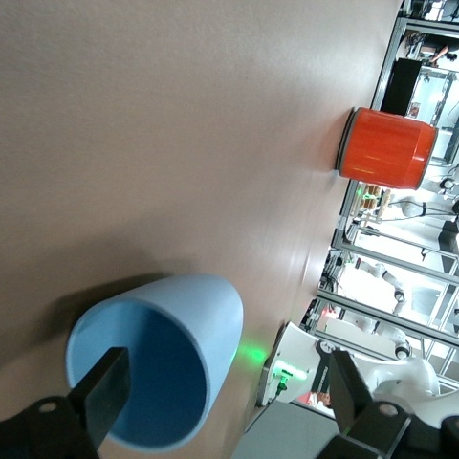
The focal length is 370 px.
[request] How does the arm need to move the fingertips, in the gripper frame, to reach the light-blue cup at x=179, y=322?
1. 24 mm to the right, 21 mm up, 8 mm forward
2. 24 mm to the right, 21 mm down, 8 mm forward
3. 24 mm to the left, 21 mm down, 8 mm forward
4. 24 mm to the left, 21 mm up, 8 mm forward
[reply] 4
